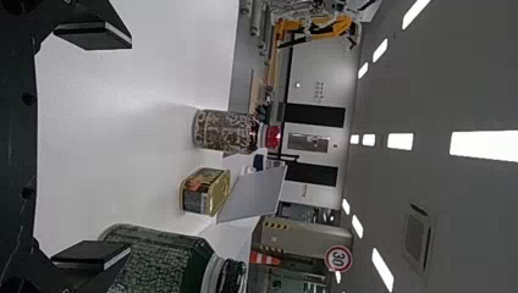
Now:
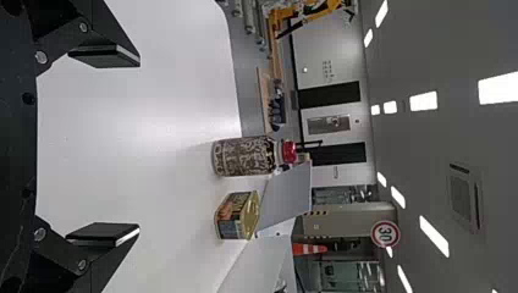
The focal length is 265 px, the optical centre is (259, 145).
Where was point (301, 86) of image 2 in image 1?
[290, 99]
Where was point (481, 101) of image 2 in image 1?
[451, 152]
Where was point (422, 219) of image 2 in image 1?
[375, 251]
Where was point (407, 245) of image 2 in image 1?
[356, 274]
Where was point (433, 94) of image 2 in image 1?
[410, 135]
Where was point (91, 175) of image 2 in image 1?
[58, 83]
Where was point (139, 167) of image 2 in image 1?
[115, 100]
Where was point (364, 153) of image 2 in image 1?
[335, 178]
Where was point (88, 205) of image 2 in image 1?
[46, 115]
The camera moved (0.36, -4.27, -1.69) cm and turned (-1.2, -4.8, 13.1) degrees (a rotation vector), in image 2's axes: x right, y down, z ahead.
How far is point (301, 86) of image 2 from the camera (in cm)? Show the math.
In image 1: (290, 99)
Lens distortion: small
Without the rotation = (290, 99) rotated by (1.2, 4.8, -13.1) degrees = (301, 84)
Shift in y = 84 - 86 = -2 px, too small to triangulate
Depth ≈ 1059.4 cm
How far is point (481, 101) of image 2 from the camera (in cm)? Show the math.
In image 1: (451, 152)
Lens distortion: small
Without the rotation = (451, 152) rotated by (1.2, 4.8, -13.1) degrees = (483, 97)
Shift in y = 97 - 101 = -4 px, too small to triangulate
Depth ≈ 293.4 cm
